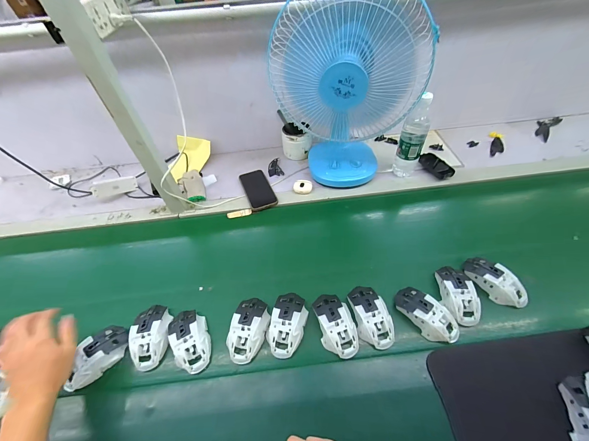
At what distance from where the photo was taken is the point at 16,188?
84.7 cm

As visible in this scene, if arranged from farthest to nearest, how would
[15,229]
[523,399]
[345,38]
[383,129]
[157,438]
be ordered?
[15,229]
[383,129]
[345,38]
[523,399]
[157,438]

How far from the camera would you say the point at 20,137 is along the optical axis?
0.773 meters

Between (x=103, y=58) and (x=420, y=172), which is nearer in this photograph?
(x=103, y=58)

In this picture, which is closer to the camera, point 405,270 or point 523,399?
point 523,399

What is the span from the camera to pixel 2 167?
88.5cm

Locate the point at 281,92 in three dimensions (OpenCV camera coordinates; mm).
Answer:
(-30, -295, 591)

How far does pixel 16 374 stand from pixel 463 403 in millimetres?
781

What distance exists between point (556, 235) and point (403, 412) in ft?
3.389

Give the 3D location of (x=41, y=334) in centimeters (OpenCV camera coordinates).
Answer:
(-39.6, 17.9, 40.1)

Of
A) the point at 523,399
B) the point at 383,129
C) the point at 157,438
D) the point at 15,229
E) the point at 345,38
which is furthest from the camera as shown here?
the point at 15,229

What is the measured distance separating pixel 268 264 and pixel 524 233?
1154mm

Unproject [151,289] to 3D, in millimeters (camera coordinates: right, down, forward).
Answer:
(-424, 205, 758)

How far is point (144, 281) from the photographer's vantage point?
754mm

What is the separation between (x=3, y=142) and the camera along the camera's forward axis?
0.748m

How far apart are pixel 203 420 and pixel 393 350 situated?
1.103 feet

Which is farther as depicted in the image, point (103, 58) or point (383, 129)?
point (383, 129)

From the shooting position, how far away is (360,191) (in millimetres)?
728

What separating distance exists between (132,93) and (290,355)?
2.465 feet

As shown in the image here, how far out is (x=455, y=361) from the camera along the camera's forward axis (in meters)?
0.561

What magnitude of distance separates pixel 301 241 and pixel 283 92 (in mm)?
415

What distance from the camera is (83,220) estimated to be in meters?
0.724

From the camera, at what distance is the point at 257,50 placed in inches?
26.83
